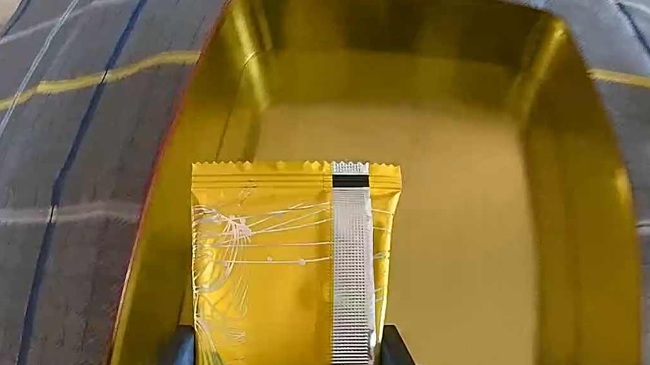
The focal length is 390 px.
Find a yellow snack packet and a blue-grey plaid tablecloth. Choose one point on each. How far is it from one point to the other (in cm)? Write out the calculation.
Yellow snack packet: pixel (282, 305), depth ~ 11.0 cm
Blue-grey plaid tablecloth: pixel (46, 158), depth ~ 22.1 cm
Offset in the image plane ~ 17.2 cm
Depth offset = 22.1 - 11.0 = 11.1 cm
Straight-line distance = sqrt(offset in the image plane**2 + depth offset**2) = sqrt(17.2**2 + 11.1**2) = 20.5 cm
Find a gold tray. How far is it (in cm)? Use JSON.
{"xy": [589, 209], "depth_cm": 13.3}
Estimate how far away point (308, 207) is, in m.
0.119
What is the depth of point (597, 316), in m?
0.118
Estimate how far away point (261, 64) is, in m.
0.209
